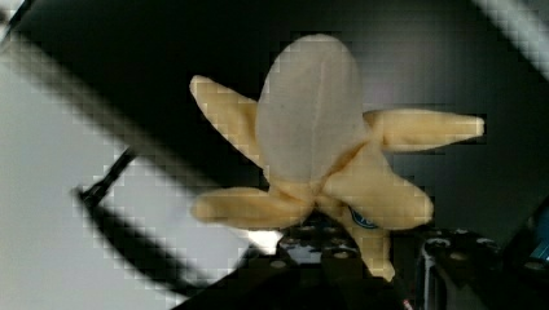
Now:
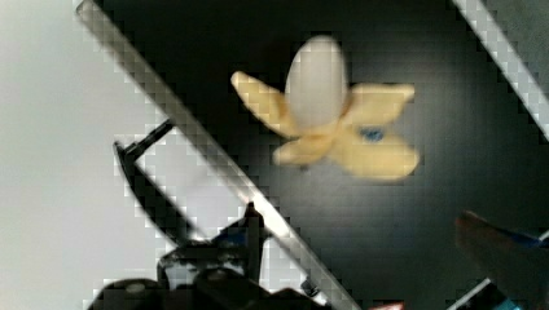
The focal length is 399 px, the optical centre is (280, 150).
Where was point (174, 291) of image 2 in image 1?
on the gripper
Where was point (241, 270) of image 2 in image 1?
on the gripper
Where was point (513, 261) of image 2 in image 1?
on the gripper
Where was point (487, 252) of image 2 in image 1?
on the gripper
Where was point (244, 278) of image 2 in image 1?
on the gripper
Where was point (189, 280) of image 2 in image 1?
on the gripper
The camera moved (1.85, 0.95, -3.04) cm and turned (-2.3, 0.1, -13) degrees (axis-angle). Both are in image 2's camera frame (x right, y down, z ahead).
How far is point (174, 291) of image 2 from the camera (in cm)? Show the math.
Same point in image 1: it moves with the camera, so can't triangulate
Depth by eye ~ 10.4 cm
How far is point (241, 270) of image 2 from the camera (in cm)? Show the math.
Same point in image 1: it moves with the camera, so can't triangulate
Depth by eye ~ 11.1 cm
